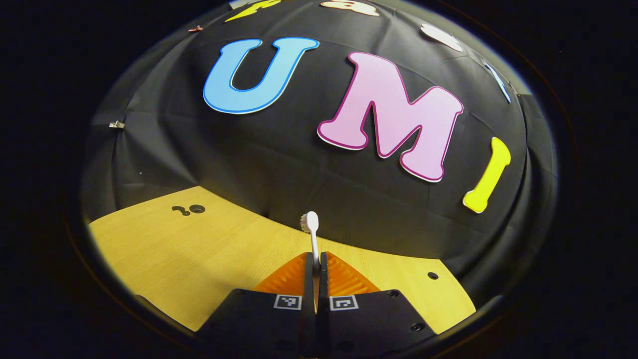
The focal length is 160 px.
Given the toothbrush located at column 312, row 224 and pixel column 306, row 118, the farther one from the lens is pixel column 306, row 118.
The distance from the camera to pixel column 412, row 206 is 15 inches.
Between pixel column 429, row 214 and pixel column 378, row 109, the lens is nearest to pixel column 378, row 109.
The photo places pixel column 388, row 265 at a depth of 17 inches.
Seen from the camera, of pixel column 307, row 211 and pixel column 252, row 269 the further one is pixel column 307, row 211.
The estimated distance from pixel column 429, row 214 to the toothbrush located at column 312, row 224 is 16 inches.
